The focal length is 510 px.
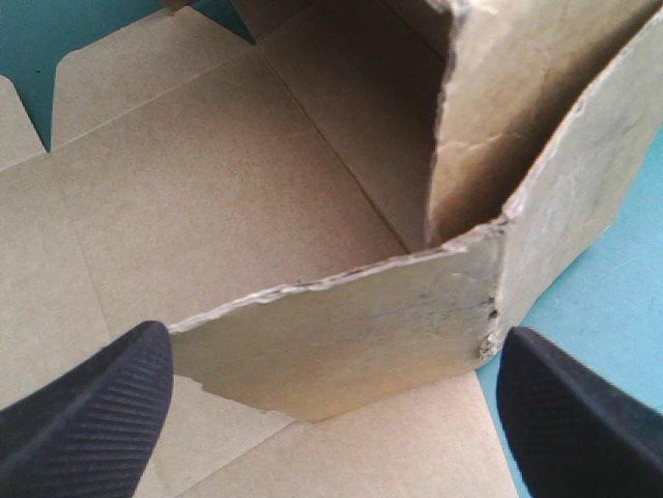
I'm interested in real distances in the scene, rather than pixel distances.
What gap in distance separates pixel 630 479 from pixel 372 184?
0.265m

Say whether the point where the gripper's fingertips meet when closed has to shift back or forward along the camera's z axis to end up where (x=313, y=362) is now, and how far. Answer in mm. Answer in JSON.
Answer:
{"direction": "forward", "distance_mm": 55}

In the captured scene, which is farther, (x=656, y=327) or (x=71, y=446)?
(x=656, y=327)

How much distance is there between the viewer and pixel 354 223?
31.9cm

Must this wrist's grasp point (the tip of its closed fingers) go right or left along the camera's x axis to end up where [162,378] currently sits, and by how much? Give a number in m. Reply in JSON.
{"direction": "left", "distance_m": 0.039}

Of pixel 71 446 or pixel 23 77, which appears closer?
pixel 71 446

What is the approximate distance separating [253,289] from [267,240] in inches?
1.31

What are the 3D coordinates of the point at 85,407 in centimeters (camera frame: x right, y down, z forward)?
(-3.9, 2.9, 8.3)

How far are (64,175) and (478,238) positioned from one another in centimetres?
33.1

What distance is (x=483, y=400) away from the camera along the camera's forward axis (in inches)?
10.47

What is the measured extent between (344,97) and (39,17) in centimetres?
28.2

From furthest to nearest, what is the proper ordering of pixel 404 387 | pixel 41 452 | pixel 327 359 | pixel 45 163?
pixel 45 163 > pixel 404 387 > pixel 327 359 > pixel 41 452

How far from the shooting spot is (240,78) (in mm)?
384

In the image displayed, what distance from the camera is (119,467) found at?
9.7 centimetres

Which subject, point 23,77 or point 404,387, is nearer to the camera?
point 404,387

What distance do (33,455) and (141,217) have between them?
28.9 cm

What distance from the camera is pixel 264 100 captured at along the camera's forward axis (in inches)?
14.64

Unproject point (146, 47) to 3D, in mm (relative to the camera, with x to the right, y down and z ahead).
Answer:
(-147, -142, 413)

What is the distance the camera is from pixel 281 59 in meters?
0.387

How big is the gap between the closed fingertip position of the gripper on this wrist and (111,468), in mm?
52

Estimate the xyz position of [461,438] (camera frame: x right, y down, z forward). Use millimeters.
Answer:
(66, 107, 259)

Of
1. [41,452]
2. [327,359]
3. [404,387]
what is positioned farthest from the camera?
[404,387]

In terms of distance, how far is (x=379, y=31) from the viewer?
0.383m

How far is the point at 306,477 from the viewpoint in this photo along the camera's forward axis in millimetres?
262

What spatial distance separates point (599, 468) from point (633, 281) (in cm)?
23.6

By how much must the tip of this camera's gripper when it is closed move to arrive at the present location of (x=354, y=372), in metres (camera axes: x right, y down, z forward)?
(0.008, 0.027, 0.082)

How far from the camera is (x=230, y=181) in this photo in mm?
345
